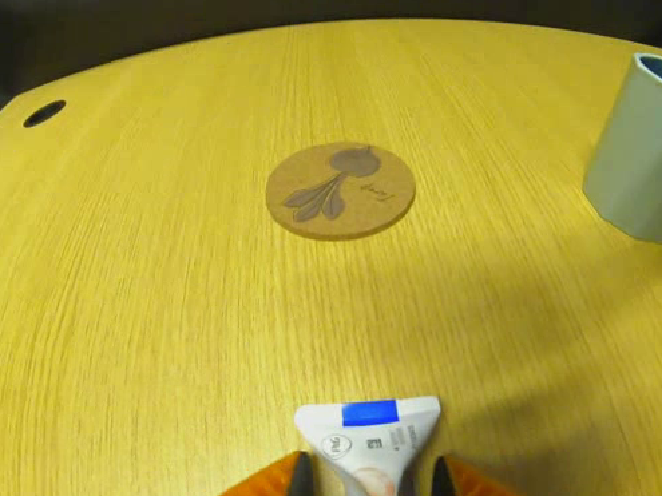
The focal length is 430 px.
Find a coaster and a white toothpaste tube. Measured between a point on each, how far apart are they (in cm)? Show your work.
Coaster: at (339, 193), depth: about 23.4 cm
White toothpaste tube: at (368, 437), depth: about 14.4 cm
Difference across the image: about 12.4 cm
Depth difference = 23.4 - 14.4 = 9.0 cm
Distance = sqrt(difference across the image^2 + depth difference^2) = sqrt(12.4^2 + 9.0^2) = 15.3 cm
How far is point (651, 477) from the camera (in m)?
0.143
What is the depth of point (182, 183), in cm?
25.4
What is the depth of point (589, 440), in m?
0.155
